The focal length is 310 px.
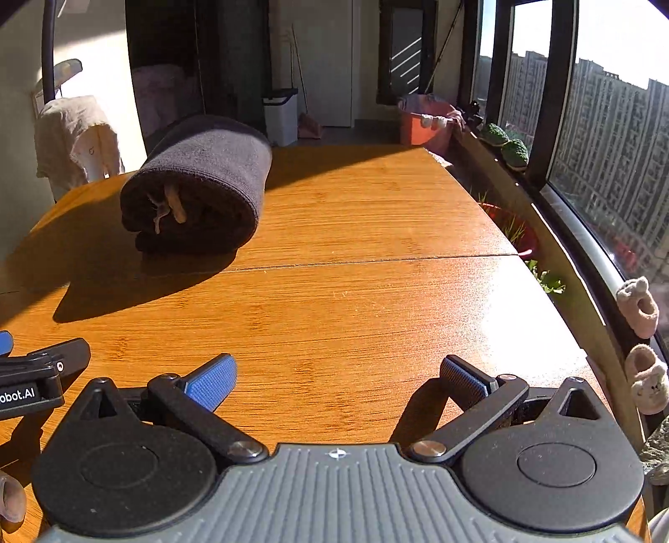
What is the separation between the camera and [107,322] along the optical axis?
0.175 meters

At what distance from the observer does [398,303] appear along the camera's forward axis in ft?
0.630

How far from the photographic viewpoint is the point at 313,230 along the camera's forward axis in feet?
0.825

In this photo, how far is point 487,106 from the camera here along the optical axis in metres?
1.530

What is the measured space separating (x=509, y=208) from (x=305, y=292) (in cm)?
129.9

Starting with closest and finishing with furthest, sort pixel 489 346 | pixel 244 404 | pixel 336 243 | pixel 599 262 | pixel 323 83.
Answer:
pixel 244 404 < pixel 489 346 < pixel 336 243 < pixel 599 262 < pixel 323 83

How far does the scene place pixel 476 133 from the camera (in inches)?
65.98

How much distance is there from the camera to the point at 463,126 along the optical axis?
5.720 feet

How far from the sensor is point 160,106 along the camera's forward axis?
1.596m

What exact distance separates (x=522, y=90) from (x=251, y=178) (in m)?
1.721

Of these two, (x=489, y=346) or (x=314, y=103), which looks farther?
(x=314, y=103)

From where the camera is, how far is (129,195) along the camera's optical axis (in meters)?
0.187

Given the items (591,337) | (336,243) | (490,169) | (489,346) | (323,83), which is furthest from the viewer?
(323,83)

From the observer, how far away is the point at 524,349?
0.532ft

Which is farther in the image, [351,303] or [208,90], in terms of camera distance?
[208,90]

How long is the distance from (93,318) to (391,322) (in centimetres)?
21.2

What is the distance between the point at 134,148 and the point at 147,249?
871 millimetres

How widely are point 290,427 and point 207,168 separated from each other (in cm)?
16.8

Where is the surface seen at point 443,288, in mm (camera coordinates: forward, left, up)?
(202, -71, -3)

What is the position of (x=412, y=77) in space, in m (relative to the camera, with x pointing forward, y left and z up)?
(2.048, -0.598, 1.644)

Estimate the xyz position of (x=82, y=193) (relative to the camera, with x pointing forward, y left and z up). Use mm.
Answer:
(359, 407, 145)

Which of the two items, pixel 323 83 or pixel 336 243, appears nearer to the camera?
pixel 336 243

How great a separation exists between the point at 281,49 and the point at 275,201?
7.867ft
